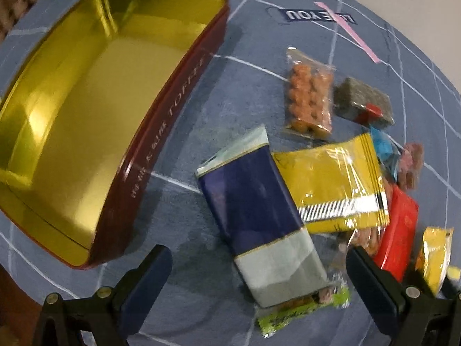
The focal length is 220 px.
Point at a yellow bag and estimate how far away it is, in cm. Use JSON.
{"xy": [335, 181], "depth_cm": 15.1}
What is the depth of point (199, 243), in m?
0.147
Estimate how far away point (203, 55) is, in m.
0.147
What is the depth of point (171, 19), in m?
0.171
